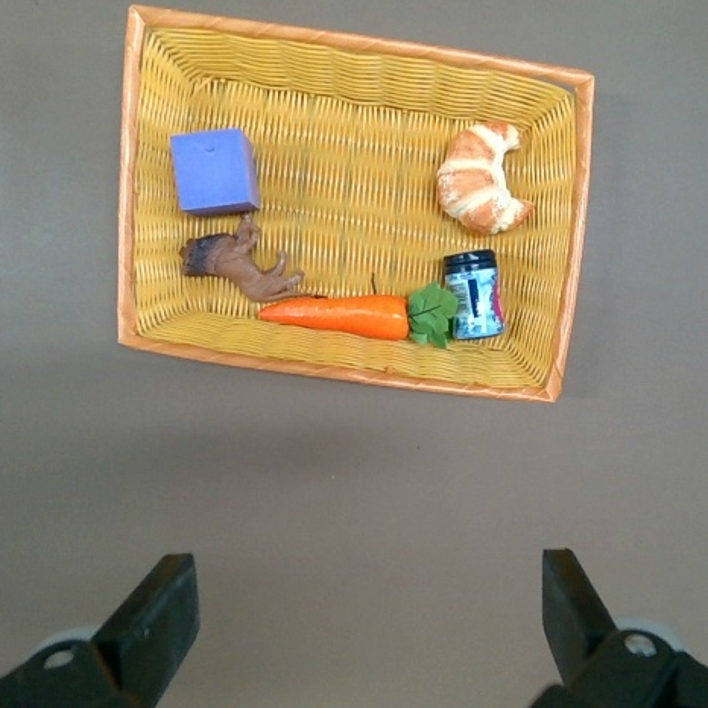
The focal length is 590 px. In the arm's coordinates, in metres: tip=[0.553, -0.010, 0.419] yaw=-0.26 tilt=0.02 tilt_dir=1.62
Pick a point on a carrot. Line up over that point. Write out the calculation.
Carrot: at (353, 315)
Where the gripper would land: (397, 373)
Gap right in the picture ≈ -0.040 m
Gap up in the picture ≈ 0.052 m
Picture right, in the arm's axes = (cos(yaw), sin(yaw)) = (cos(-0.26), sin(-0.26)) = (0.966, -0.257)
Picture up, in the arm's axes = (-sin(yaw), cos(yaw)) = (0.257, 0.966)
Move = gap right × picture right + gap up × picture up = -0.040 × (0.966, -0.257) + 0.052 × (0.257, 0.966) = (-0.025, 0.061) m
Target = tip + move = (0.553, -0.010) + (-0.025, 0.061) = (0.528, 0.051) m
Length of the move = √((-0.025)² + 0.061²) = 0.066 m
Lined up before moving (within 0.02 m)? 0.066 ≥ 0.02, so no
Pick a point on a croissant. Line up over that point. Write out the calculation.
Croissant: at (482, 178)
Where the gripper would land: (397, 373)
Gap right in the picture ≈ 0.078 m
Gap up in the picture ≈ 0.171 m
Picture right, in the arm's axes = (cos(yaw), sin(yaw)) = (cos(-0.26), sin(-0.26)) = (0.966, -0.257)
Picture up, in the arm's axes = (-sin(yaw), cos(yaw)) = (0.257, 0.966)
Move = gap right × picture right + gap up × picture up = 0.078 × (0.966, -0.257) + 0.171 × (0.257, 0.966) = (0.119, 0.145) m
Target = tip + move = (0.553, -0.010) + (0.119, 0.145) = (0.672, 0.135) m
Length of the move = √(0.119² + 0.145²) = 0.188 m
Lined up before moving (within 0.02 m)? 0.188 ≥ 0.02, so no
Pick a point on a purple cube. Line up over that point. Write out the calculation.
Purple cube: at (213, 170)
Where the gripper would land: (397, 373)
Gap right in the picture ≈ -0.153 m
Gap up in the picture ≈ 0.177 m
Picture right, in the arm's axes = (cos(yaw), sin(yaw)) = (cos(-0.26), sin(-0.26)) = (0.966, -0.257)
Picture up, in the arm's axes = (-sin(yaw), cos(yaw)) = (0.257, 0.966)
Move = gap right × picture right + gap up × picture up = -0.153 × (0.966, -0.257) + 0.177 × (0.257, 0.966) = (-0.102, 0.210) m
Target = tip + move = (0.553, -0.010) + (-0.102, 0.210) = (0.451, 0.200) m
Length of the move = √((-0.102)² + 0.210²) = 0.233 m
Lined up before moving (within 0.02 m)? 0.233 ≥ 0.02, so no
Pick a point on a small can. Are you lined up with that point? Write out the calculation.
Small can: at (474, 293)
Where the gripper would land: (397, 373)
Gap right in the picture ≈ 0.071 m
Gap up in the picture ≈ 0.069 m
Picture right, in the arm's axes = (cos(yaw), sin(yaw)) = (cos(-0.26), sin(-0.26)) = (0.966, -0.257)
Picture up, in the arm's axes = (-sin(yaw), cos(yaw)) = (0.257, 0.966)
Move = gap right × picture right + gap up × picture up = 0.071 × (0.966, -0.257) + 0.069 × (0.257, 0.966) = (0.086, 0.048) m
Target = tip + move = (0.553, -0.010) + (0.086, 0.048) = (0.639, 0.038) m
Length of the move = √(0.086² + 0.048²) = 0.098 m
Lined up (within 0.02 m)? 0.098 ≥ 0.02, so no
